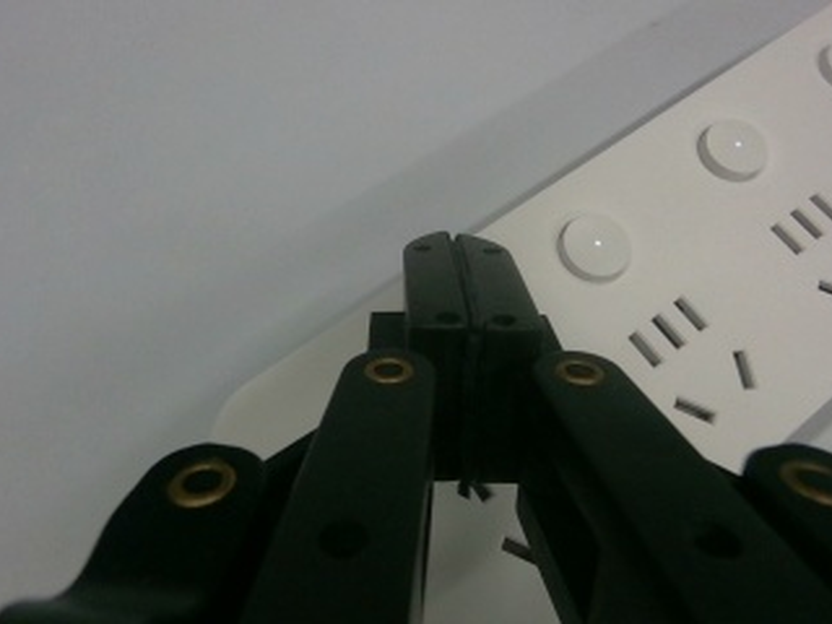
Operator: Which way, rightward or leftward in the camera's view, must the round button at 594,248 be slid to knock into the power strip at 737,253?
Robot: rightward
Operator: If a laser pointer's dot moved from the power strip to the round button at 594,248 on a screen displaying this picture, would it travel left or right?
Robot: left
